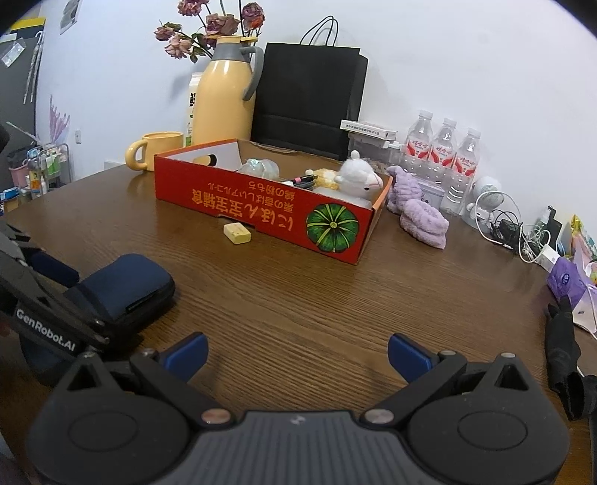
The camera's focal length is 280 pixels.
If this photo were rotated 180 degrees, would the orange-red cardboard box near (197,177) end up left of centre?
Answer:
No
Suppose a robot drags the orange-red cardboard box near (197,177) a little to the right. Relative to the image, is that toward the centre or away from the centre?
Answer:
Toward the centre
Between the claim that the plush toy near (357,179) is further left than the yellow thermos jug and the claim that the yellow thermos jug is further left than the plush toy, which is correct, the second claim or the first claim?
Answer:
The second claim
If the plush toy tows the small yellow block near (235,231) behind it, which way is the pair heading in the image, right or left?
Answer:
Right
In a y-up frame laid over the photo, is the y component of the offset vector from the plush toy toward the yellow thermos jug positive or negative?
Answer:
Positive
